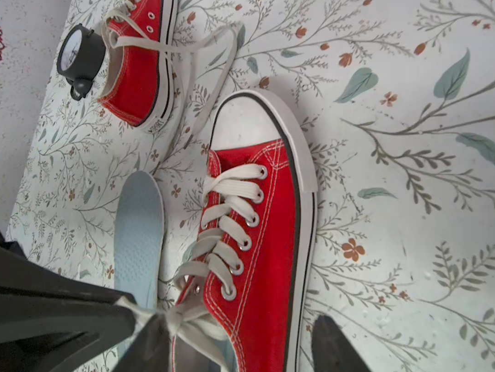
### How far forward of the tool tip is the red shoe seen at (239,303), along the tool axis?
64 millimeters

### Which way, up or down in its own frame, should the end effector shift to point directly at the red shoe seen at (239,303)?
down

